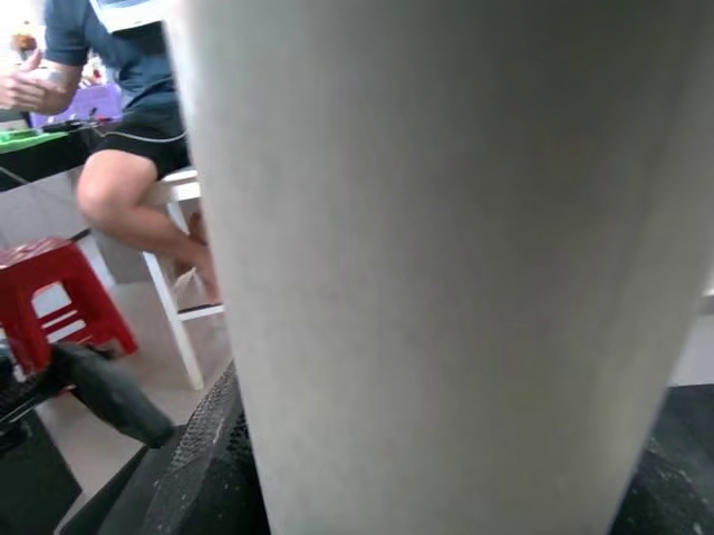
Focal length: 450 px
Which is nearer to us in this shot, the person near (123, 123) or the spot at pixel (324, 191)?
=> spot at pixel (324, 191)
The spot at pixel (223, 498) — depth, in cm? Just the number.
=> 6.0
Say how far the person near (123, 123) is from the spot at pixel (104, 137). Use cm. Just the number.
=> 5.5
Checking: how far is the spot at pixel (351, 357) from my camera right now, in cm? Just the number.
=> 5.3
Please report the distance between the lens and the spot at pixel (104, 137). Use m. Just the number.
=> 1.030
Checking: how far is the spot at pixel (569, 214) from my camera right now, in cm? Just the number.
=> 4.5
